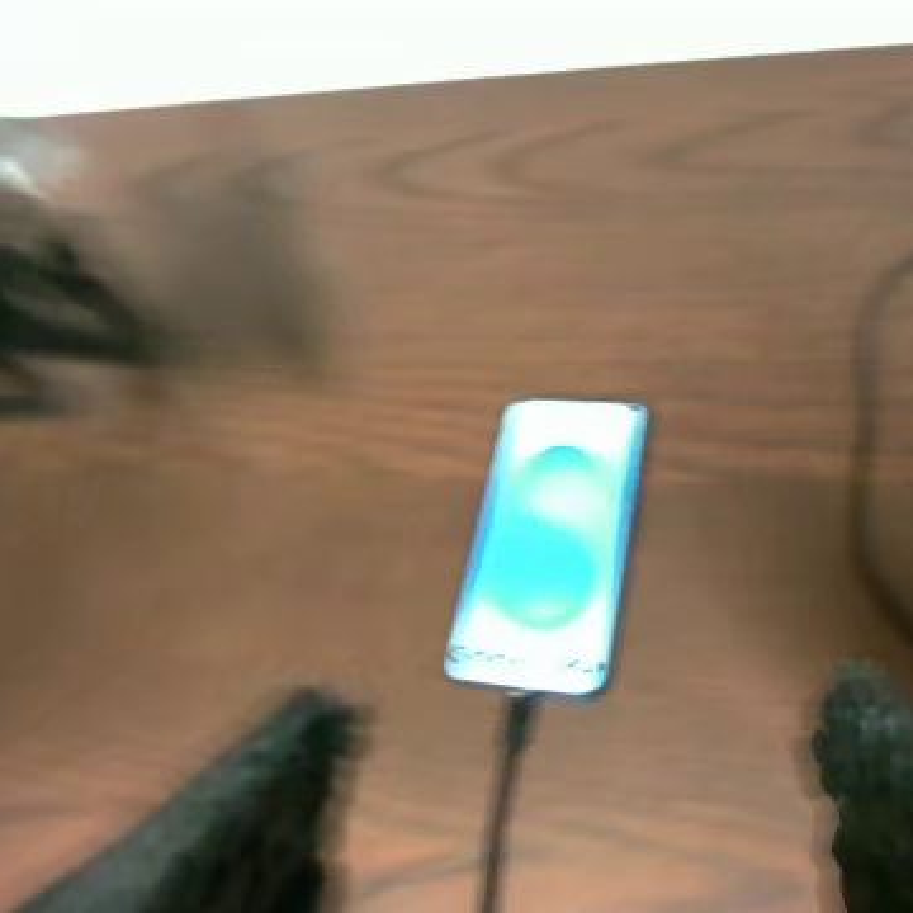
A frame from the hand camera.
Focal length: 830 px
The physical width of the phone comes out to seventy-eight millimetres.
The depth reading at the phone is three hundred ninety-eight millimetres.
